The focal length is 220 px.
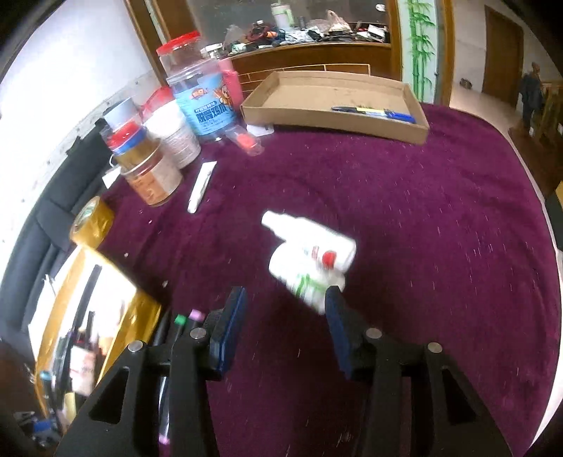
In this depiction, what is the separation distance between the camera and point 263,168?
0.30 m

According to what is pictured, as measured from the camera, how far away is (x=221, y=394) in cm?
14.6

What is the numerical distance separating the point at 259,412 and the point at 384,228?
0.21 m

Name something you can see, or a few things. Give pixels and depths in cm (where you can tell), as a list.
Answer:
- tape roll (92, 221)
- purple cloth (439, 229): 18.9 cm
- white tube (200, 186): 29.4 cm
- cardboard tray (334, 121): 28.8 cm
- blurred white spray bottle (310, 253): 17.8 cm

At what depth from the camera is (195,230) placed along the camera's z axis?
0.26 meters

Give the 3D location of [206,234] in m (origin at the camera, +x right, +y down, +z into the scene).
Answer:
(-0.092, -0.004, 0.250)

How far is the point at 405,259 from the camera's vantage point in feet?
0.60

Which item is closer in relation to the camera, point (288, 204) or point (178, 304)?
point (178, 304)

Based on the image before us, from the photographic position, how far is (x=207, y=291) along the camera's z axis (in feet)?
0.68

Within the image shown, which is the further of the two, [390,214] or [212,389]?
[390,214]

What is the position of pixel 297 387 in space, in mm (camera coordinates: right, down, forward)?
(12, 119, 142)

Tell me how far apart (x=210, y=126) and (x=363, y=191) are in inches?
11.66

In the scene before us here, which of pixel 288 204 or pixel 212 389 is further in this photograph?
pixel 288 204

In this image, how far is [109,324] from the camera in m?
0.19

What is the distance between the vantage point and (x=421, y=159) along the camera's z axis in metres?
0.25

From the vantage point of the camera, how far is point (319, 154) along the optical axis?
29.0 cm

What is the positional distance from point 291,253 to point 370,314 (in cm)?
8.6

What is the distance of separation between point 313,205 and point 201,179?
0.18 metres
